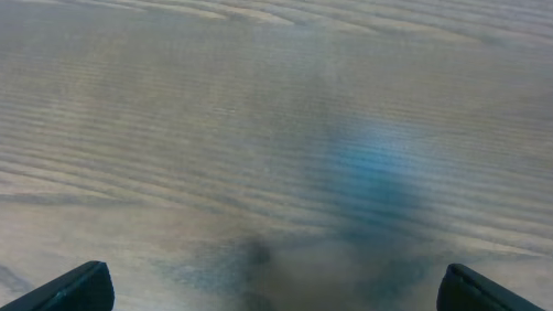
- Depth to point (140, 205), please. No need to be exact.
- 232mm
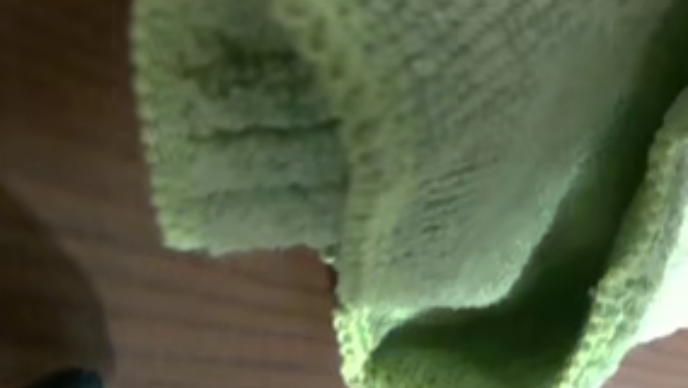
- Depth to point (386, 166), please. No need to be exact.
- 65mm
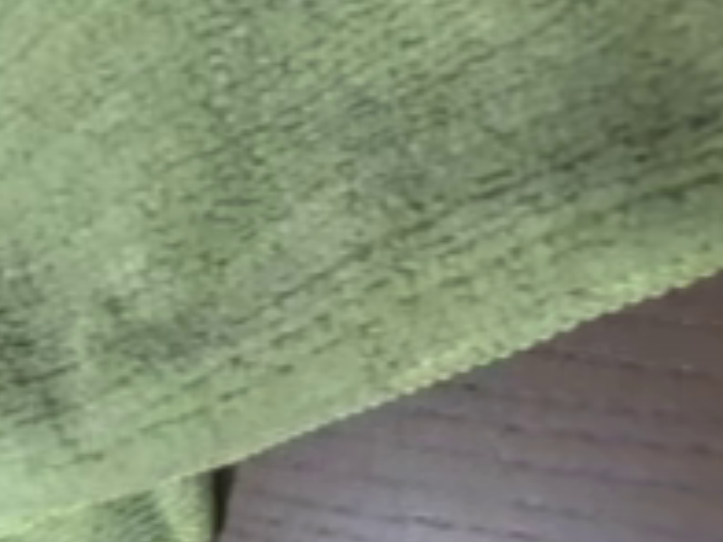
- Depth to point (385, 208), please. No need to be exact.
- 175mm
